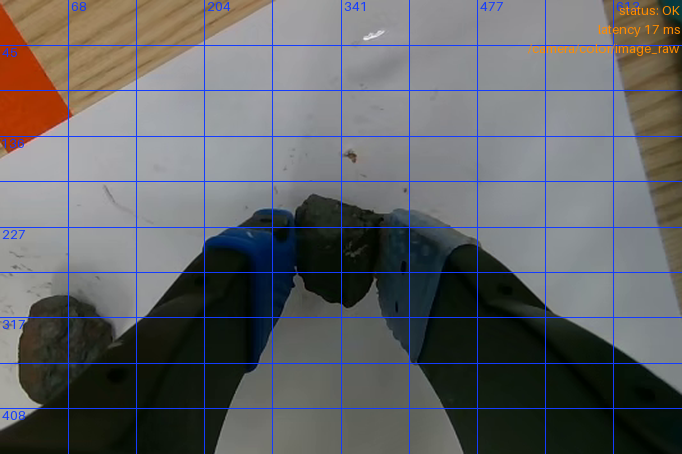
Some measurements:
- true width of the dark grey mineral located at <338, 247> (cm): 2.2
